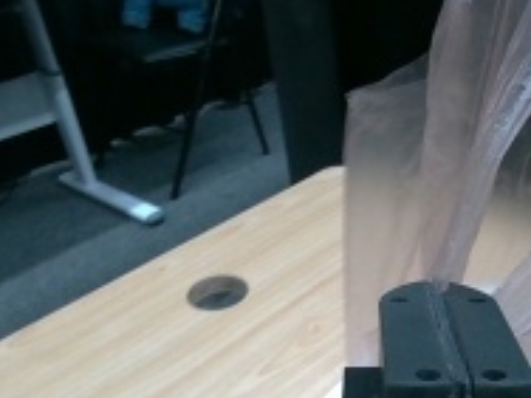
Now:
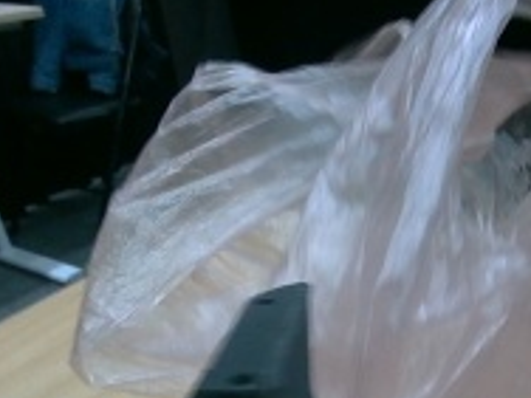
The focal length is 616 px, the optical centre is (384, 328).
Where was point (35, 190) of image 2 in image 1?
[120, 126]
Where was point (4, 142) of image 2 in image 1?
[94, 76]
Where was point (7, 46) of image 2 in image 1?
out of view
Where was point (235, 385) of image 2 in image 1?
on the gripper
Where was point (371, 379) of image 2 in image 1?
out of view
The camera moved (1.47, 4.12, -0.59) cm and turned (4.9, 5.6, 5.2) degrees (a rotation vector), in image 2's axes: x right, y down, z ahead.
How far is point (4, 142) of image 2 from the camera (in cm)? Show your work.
In image 1: (94, 76)
Lens distortion: small
With the camera's turn undone = (94, 76) rotated by (-4.9, -5.6, -5.2) degrees = (6, 154)
Disparity in y = 154 − 142 = 12 px
Pixels from centre = 154 − 328 = -174 px
Depth = (focal length × move down − pixels from centre × move ahead) ÷ disparity = (616 × 4.12 − (-174) × (-0.59)) ÷ 12 = (2537.92 − 102.66) ÷ 12 = 2435.26 ÷ 12 = 202.9 cm
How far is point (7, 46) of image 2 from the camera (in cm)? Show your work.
In image 1: out of view, so can't triangulate
Estimated depth ≈ 194.5 cm
